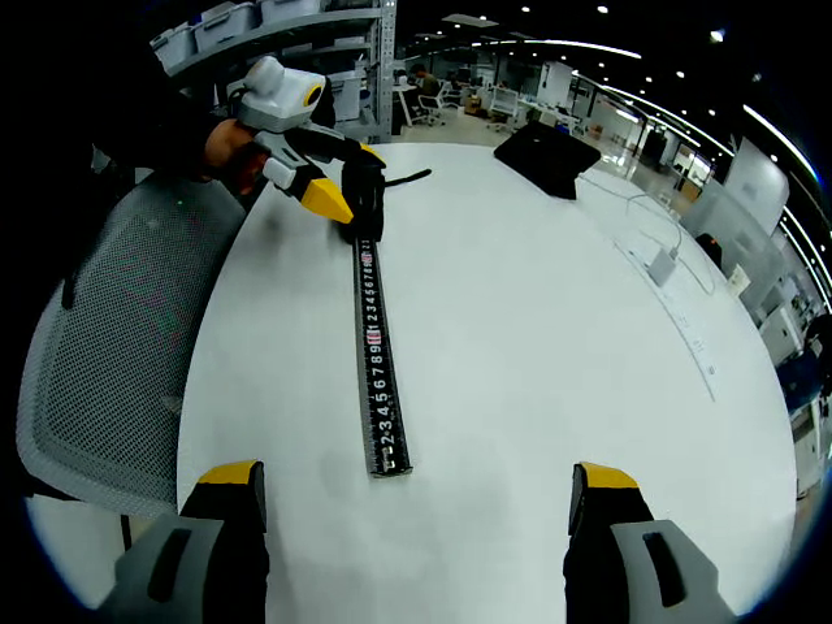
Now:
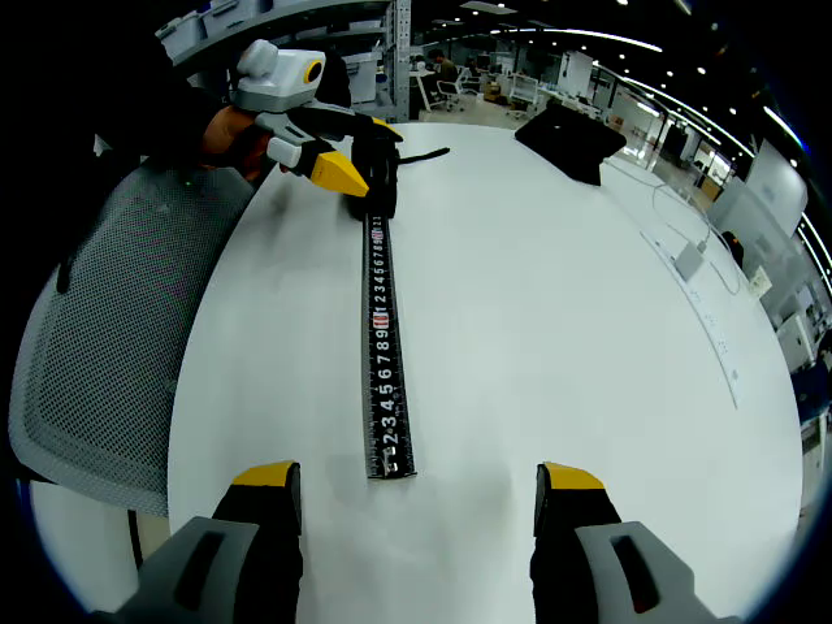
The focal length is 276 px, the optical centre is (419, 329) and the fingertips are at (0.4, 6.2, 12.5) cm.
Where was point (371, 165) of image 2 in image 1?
[359, 194]
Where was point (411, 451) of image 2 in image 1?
[406, 450]
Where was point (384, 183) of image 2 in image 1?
[371, 210]
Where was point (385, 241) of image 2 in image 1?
[374, 263]
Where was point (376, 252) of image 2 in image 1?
[366, 275]
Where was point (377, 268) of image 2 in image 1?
[368, 289]
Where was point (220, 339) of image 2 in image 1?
[221, 358]
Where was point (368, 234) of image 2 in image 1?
[358, 257]
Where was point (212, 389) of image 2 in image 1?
[217, 404]
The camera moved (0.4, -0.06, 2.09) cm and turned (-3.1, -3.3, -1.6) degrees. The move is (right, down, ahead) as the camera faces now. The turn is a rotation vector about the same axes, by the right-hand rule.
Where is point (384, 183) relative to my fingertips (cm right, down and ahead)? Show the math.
Match in image 1: (371, 210)
Lens distortion: too large to triangulate
Depth: about 24.3 cm
Right of the camera: about -3.5 cm
Down from the camera: about -14.4 cm
From the fingertips = (right, down, depth) - fingertips = (-3.5, -14.4, 24.3) - (0.4, 6.2, 12.5) = (-3.9, -20.6, 11.8) cm
Between the fingers? no
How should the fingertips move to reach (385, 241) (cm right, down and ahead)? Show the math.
Match in image 1: (374, 263)
Lens distortion: small
Corrected for the turn = (374, 263) rotated by (3.1, 3.3, 1.6) degrees = (392, 247)
Shift in x = 392 - 385 = 7 px, too small to triangulate
Depth: about 23.5 cm
Right of the camera: about -3.0 cm
Down from the camera: about -7.9 cm
From the fingertips = (right, down, depth) - fingertips = (-3.0, -7.9, 23.5) - (0.4, 6.2, 12.5) = (-3.4, -14.1, 11.0) cm
Between the fingers? no
